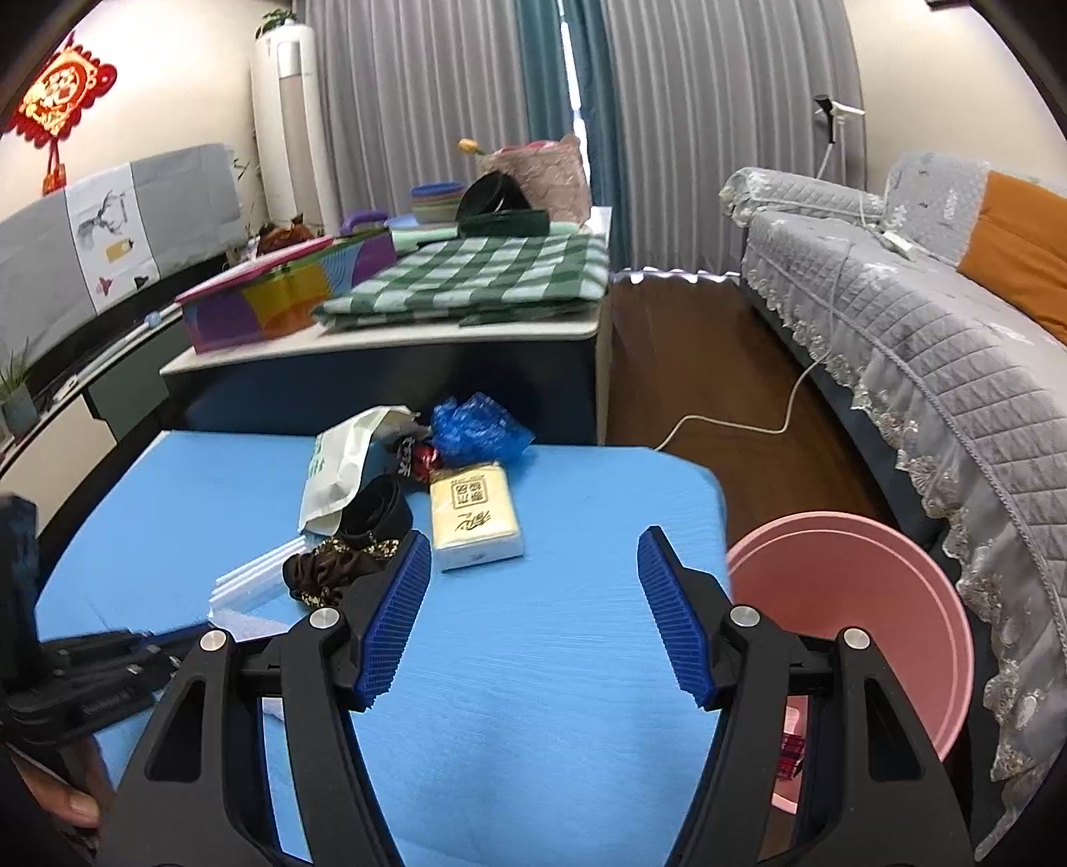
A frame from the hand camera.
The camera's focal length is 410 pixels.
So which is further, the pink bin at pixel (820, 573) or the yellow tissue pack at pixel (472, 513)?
pink bin
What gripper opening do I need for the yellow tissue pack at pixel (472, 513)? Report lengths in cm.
5.2
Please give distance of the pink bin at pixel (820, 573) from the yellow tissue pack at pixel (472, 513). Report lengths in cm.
31.3
